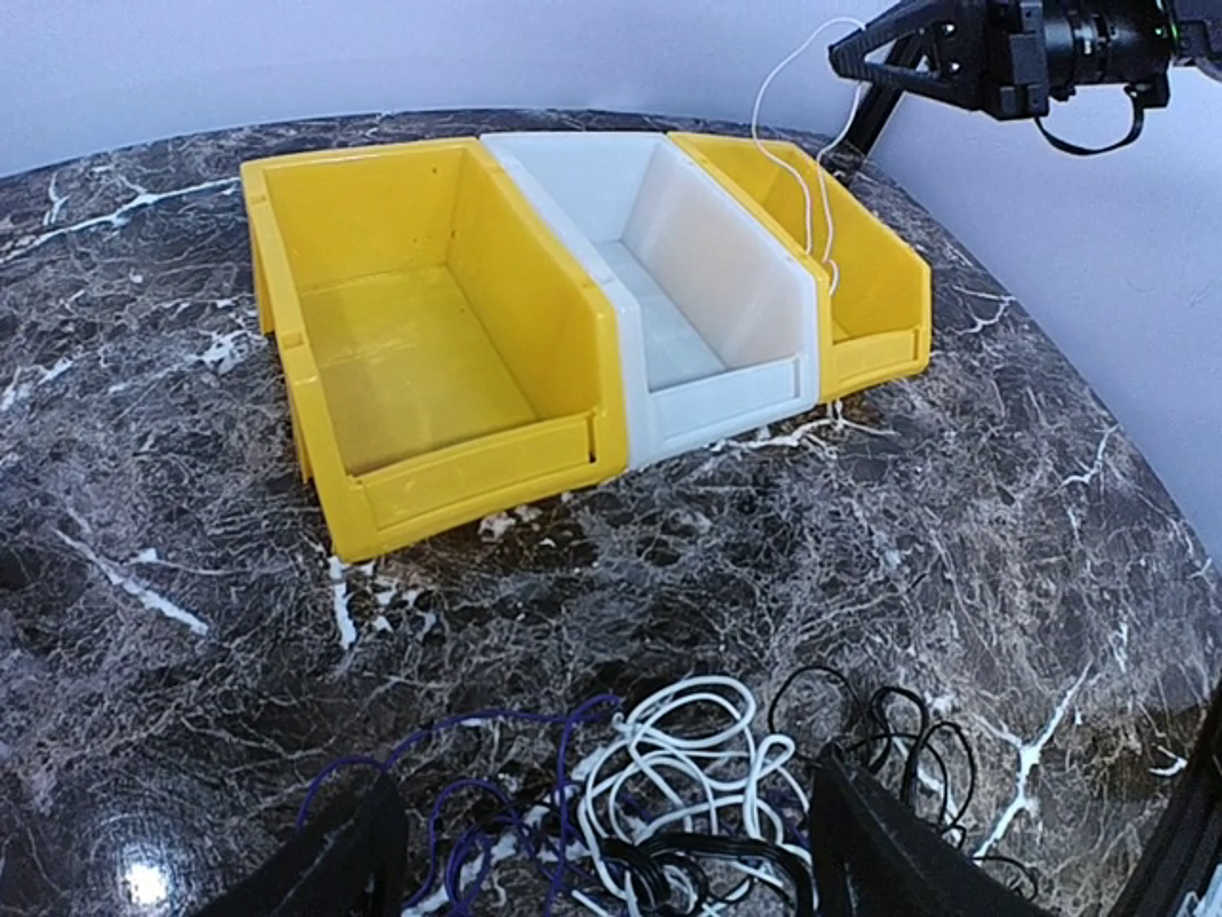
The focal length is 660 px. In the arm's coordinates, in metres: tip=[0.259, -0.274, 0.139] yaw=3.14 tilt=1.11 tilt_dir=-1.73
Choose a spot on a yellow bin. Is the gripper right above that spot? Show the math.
Yellow bin: pixel (447, 344)
Spot straight below the gripper: (497, 857)
Gap right in the picture ≈ -0.042 m
Gap up in the picture ≈ 0.226 m
Picture right, in the arm's axes = (cos(yaw), sin(yaw)) = (cos(3.14), sin(3.14)) = (-1.000, 0.002)
Picture up, in the arm's axes = (-sin(yaw), cos(yaw)) = (-0.002, -1.000)
Move = gap right × picture right + gap up × picture up = -0.042 × (-1.000, 0.002) + 0.226 × (-0.002, -1.000) = (0.042, -0.226) m
New position = tip + move = (0.259, -0.274) + (0.042, -0.226) = (0.301, -0.500) m
Length of the move = √(0.042² + (-0.226)²) = 0.230 m
Lined up (within 0.02 m)? 0.230 ≥ 0.02, so no
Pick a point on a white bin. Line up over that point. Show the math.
White bin: pixel (715, 304)
Spot straight below the gripper: (497, 857)
Gap right in the picture ≈ 0.096 m
Gap up in the picture ≈ 0.273 m
Picture right, in the arm's axes = (cos(yaw), sin(yaw)) = (cos(3.14), sin(3.14)) = (-1.000, 0.002)
Picture up, in the arm's axes = (-sin(yaw), cos(yaw)) = (-0.002, -1.000)
Move = gap right × picture right + gap up × picture up = 0.096 × (-1.000, 0.002) + 0.273 × (-0.002, -1.000) = (-0.097, -0.273) m
New position = tip + move = (0.259, -0.274) + (-0.097, -0.273) = (0.162, -0.547) m
Length of the move = √((-0.097)² + (-0.273)²) = 0.290 m
Already lined up (within 0.02 m)? 0.290 ≥ 0.02, so no
